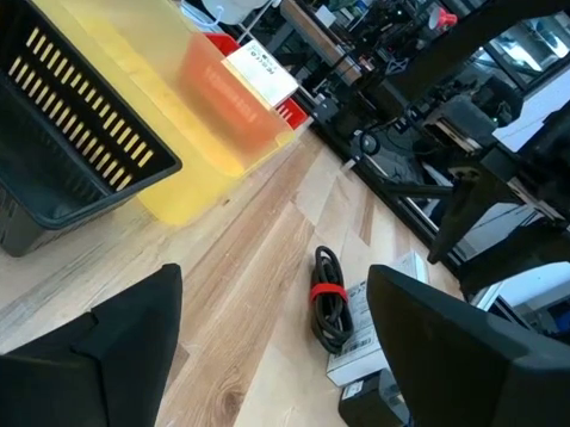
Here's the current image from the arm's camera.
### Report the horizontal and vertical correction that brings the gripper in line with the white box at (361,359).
78 mm right, 144 mm down.

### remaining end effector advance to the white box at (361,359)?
139 mm.

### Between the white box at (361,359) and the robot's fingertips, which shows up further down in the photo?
The white box at (361,359).

